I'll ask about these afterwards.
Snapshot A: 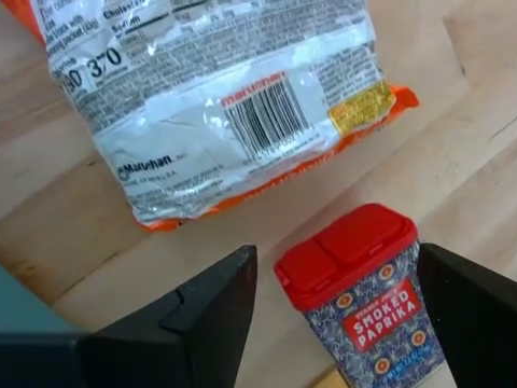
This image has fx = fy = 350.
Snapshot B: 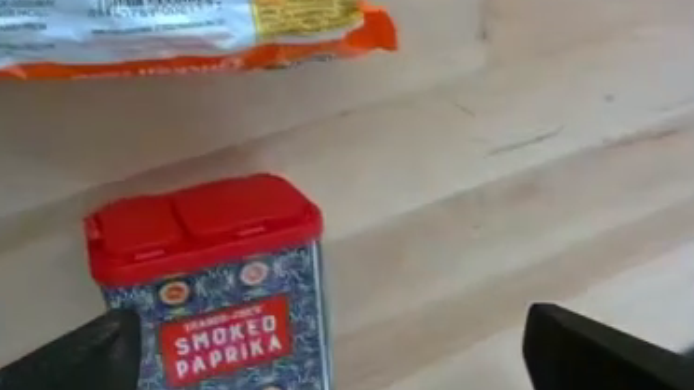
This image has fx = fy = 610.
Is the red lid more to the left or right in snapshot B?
left
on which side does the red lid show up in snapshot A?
right
